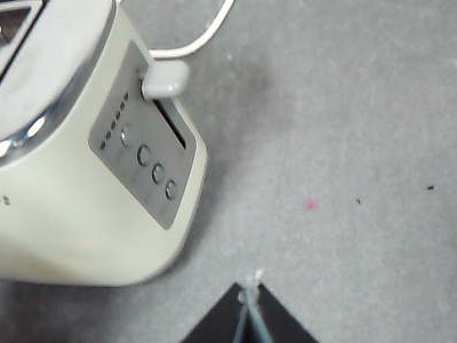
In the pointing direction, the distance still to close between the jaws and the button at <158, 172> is 215 millimeters.
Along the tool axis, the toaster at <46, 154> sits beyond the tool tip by 142 millimeters.
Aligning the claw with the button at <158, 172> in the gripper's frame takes 66 millimeters to the left and 40 millimeters down.
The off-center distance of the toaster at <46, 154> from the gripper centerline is 109 millimeters to the left.
